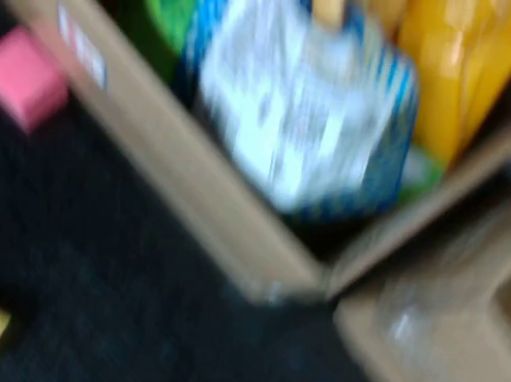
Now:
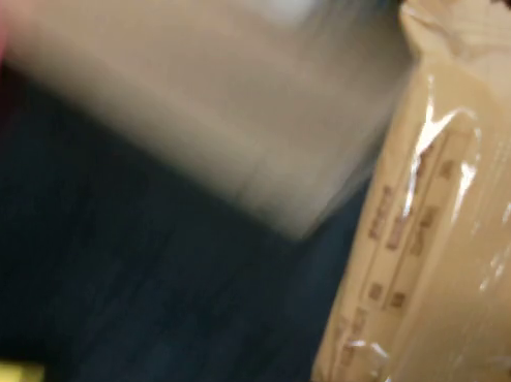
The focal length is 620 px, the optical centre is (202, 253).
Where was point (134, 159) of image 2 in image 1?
[140, 199]
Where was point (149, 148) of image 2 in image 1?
[154, 195]
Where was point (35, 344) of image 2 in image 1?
[7, 302]
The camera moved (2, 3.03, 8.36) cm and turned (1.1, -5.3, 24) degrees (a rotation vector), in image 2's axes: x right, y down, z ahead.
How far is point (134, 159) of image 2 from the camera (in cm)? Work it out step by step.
Same point in image 1: (140, 199)
Lens distortion: small
Without the rotation = (140, 199) rotated by (-1.1, 5.3, -24) degrees = (182, 229)
Parallax in y = 229 - 159 = 70 px
Pixels from centre = 229 - 253 = -24 px
Depth = (focal length * move down - pixels from centre * move ahead) / parallax = (620 * 3.03 - (-24) * 8.36) / 70 = (1878.6 - (-200.64)) / 70 = 2079.24 / 70 = 29.7 cm
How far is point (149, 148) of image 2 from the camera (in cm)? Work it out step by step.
Same point in image 1: (154, 195)
Lens distortion: small
Without the rotation = (154, 195) rotated by (-1.1, 5.3, -24) degrees = (193, 219)
Parallax in y = 219 - 148 = 71 px
Pixels from centre = 219 - 253 = -34 px
Depth = (focal length * move down - pixels from centre * move ahead) / parallax = (620 * 3.03 - (-34) * 8.36) / 71 = (1878.6 - (-284.24)) / 71 = 2162.84 / 71 = 30.5 cm
